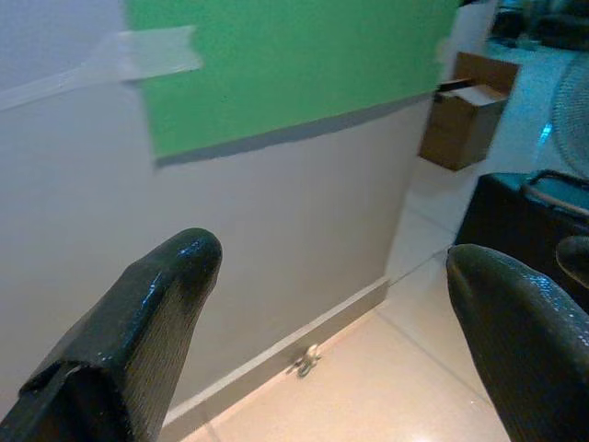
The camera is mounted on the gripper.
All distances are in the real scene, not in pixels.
Q1. what is distance between pixel (190, 268) and pixel (254, 100)
A1. 452 millimeters

Q2. How far from pixel (109, 44) is pixel (195, 425)?
A2. 772 millimeters

Q3. What's the z-distance of pixel (190, 268) from the camera?
A3. 86 millimeters

Q4. So how far away from us is pixel (195, 425) in this picture?
A4. 817 millimeters

Q5. I need to know which is nearer the camera, pixel (575, 119) or pixel (528, 349).
A5. Pixel (528, 349)

Q6. Tell me the distance from the camera to pixel (254, 100).
A6. 502 millimeters

Q7. distance camera pixel (109, 44)
A7. 361 millimeters

